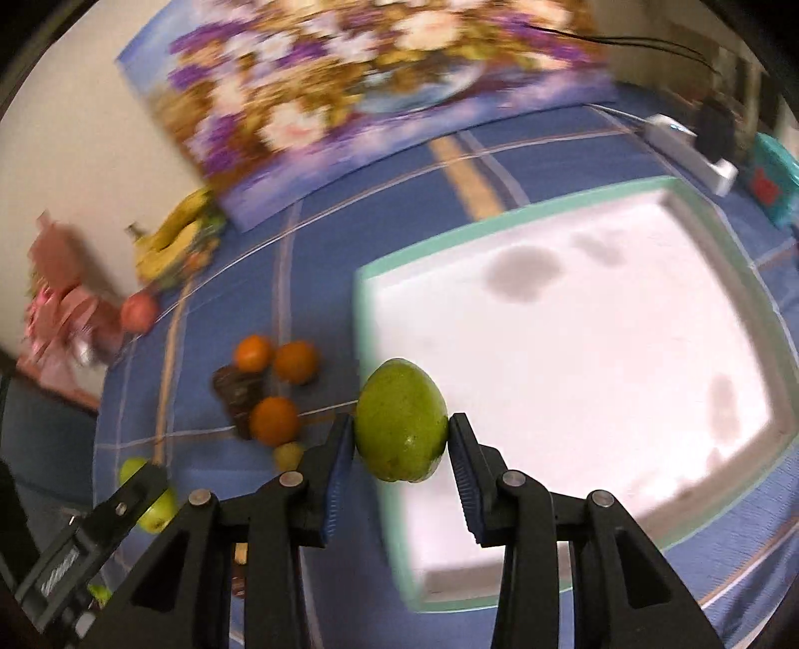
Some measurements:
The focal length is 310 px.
**Question:** How wide does the hand have to open to take the green fruit at (400, 411)? In metres, please.
**Answer:** 0.036

**Question:** ok so the tray and the green fruit at (400, 411), which one is further away from the camera in this shot
**Answer:** tray

